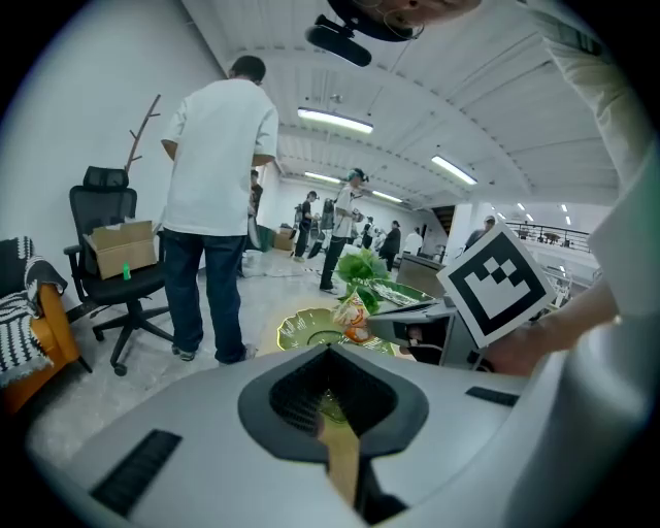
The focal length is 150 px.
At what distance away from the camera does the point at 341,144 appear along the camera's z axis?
2832mm

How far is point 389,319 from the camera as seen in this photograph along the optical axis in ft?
0.516

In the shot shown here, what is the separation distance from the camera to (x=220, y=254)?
21.01 inches

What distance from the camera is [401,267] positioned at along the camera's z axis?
2.312 meters

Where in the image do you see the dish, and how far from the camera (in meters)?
(300, 328), 0.277 meters

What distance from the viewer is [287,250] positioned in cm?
452.6

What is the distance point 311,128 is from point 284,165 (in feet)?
7.816

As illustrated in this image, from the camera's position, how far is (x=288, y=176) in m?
5.014

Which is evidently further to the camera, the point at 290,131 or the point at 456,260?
the point at 290,131

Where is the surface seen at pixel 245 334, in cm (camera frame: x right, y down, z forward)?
(-59.5, 50.2, 100.1)

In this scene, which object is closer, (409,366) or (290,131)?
(409,366)

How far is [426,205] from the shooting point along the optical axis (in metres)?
4.758

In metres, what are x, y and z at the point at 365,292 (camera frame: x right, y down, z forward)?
(0.118, 0.085, 0.479)

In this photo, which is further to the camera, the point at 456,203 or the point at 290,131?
the point at 456,203

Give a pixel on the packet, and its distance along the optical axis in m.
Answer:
[355,316], 0.207 m

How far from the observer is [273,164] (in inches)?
172.08

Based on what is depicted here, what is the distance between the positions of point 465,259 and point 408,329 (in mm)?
83

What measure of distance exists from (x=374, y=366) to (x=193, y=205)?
0.665 metres

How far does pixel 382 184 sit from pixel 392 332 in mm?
5578
